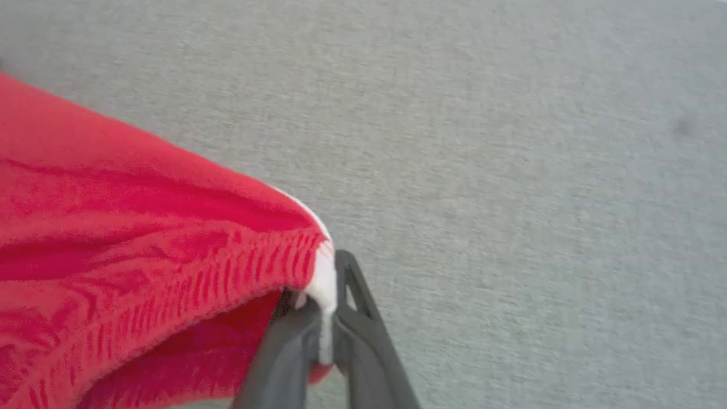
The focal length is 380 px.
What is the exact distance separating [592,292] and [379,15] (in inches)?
7.33

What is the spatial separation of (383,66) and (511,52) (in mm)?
77

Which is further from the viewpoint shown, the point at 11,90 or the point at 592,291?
the point at 592,291

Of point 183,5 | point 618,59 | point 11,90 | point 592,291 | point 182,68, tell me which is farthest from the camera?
point 618,59

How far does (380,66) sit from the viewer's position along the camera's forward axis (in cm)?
21.6

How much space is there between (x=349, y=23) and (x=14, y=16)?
20.1cm

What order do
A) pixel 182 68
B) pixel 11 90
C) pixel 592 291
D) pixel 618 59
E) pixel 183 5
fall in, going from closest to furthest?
pixel 11 90
pixel 592 291
pixel 182 68
pixel 183 5
pixel 618 59

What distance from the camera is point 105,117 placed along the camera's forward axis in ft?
0.456

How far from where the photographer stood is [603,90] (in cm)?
23.3

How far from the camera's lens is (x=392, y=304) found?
0.523 feet

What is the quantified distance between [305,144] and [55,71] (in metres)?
0.143

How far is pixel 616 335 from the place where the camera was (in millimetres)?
170

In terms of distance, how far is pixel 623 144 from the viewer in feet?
0.710

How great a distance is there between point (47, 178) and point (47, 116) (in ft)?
0.081

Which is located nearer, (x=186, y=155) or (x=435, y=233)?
(x=186, y=155)

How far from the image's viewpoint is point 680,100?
24.0cm

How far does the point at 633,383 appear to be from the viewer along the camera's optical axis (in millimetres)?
163

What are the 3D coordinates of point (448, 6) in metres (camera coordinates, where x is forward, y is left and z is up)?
(0.249, -0.052, 0.122)

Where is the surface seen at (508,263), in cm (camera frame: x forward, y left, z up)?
(17.5, -6.3, -2.6)

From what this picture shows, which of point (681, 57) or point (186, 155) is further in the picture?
point (681, 57)

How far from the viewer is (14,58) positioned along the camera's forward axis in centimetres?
18.7

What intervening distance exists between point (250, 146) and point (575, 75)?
0.187 metres

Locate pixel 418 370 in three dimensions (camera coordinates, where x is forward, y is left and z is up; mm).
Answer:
(151, -22, -65)
